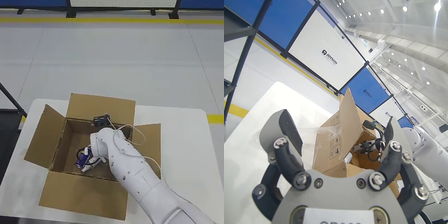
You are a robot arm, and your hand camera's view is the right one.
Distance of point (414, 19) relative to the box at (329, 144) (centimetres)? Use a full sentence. From the box at (329, 144) to point (414, 19) it is 781.9 centimetres.
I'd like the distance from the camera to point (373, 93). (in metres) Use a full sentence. The z-distance from the camera to point (373, 93) is 3.027 metres.
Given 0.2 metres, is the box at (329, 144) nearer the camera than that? nope
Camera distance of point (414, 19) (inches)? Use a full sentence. In camera coordinates, point (414, 19) has a depth of 184.2 inches.
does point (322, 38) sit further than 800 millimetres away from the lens yep
